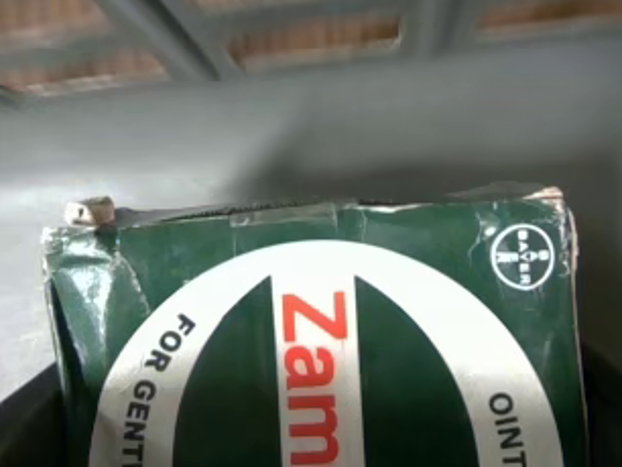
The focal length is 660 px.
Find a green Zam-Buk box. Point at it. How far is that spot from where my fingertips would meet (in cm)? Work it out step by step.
Where the fingertips would meet: pixel (310, 388), depth ≈ 9.5 cm
Green Zam-Buk box: pixel (318, 350), depth ≈ 6.9 cm
Forward = object depth - fingertip depth = 6.9 - 9.5 = -2.6 cm
Right of the fingertips ≈ 0.1 cm
Down from the fingertips ≈ -1.3 cm
Distance = sqrt(forward^2 + right^2 + down^2) = sqrt((-2.6)^2 + 0.1^2 + (-1.3)^2) = 2.9 cm
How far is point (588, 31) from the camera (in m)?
0.10
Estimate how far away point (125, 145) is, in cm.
11.7
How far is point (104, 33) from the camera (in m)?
0.08
